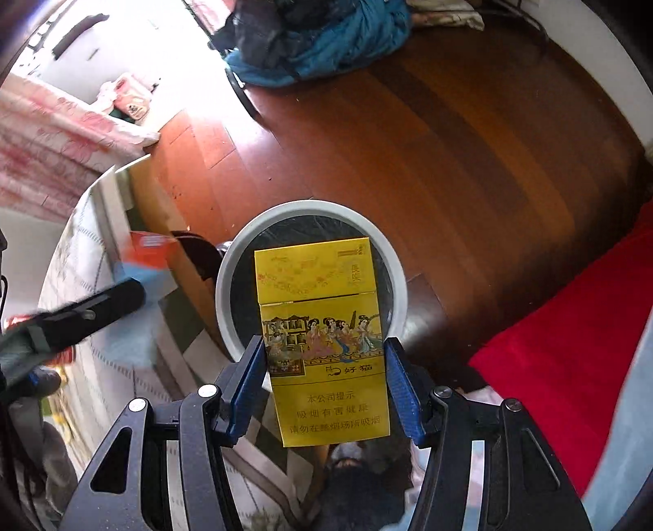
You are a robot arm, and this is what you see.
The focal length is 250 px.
Let's figure out how wide the yellow pack @ (318, 303) is. I need it in millimeters. A rough figure will do. Digits only.
48
